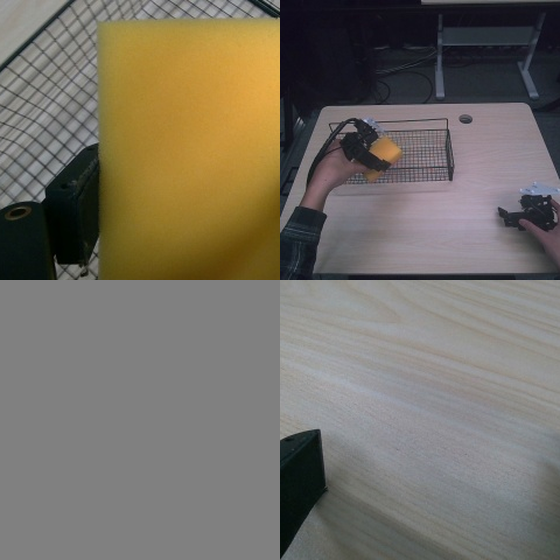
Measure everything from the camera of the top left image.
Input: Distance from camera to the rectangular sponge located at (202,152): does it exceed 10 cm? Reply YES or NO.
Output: NO.
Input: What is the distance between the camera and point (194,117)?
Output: 6.9 cm.
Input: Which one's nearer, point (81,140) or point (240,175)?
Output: Point (240,175).
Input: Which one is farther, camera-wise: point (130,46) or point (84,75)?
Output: Point (84,75).
